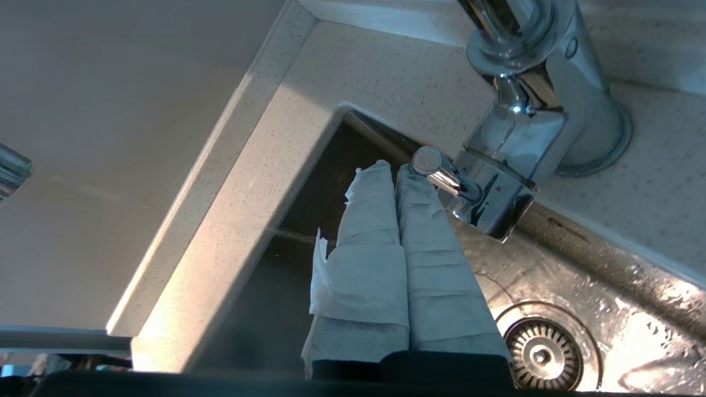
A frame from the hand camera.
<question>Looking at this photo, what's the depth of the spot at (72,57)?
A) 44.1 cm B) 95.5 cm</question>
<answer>A</answer>
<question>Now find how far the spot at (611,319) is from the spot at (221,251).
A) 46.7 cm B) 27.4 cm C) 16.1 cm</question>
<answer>A</answer>
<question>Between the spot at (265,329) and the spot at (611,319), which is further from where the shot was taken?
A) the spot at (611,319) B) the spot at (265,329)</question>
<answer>B</answer>
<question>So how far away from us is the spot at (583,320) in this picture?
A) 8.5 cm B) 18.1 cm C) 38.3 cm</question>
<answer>C</answer>
